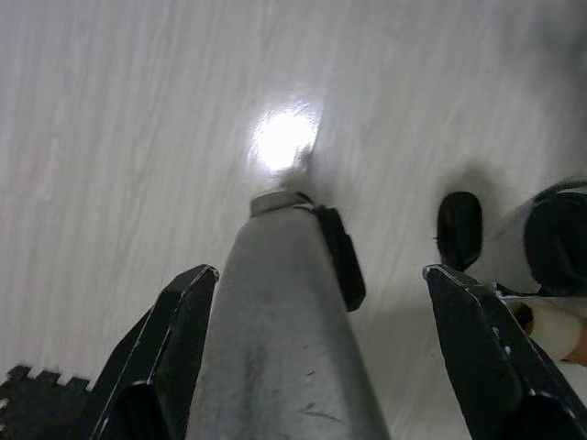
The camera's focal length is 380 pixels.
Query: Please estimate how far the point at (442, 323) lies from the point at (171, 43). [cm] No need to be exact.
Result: roughly 63 cm
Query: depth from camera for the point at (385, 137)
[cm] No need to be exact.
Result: Approximately 61 cm.
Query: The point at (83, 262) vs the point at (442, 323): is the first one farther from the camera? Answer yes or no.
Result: yes
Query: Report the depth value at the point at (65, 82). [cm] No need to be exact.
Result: About 60 cm.
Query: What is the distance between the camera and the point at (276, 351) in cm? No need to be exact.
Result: I'd estimate 13 cm.
